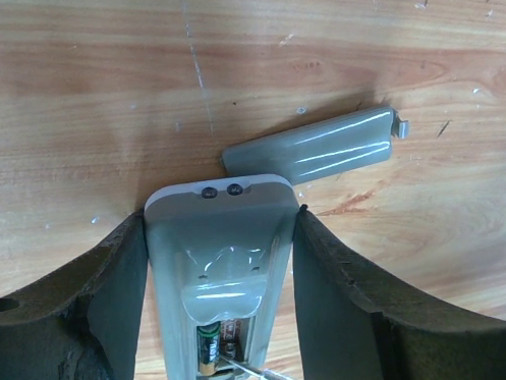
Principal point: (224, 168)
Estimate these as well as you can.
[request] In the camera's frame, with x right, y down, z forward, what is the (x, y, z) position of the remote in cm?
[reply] (-0.2, 2.5, 13.9)
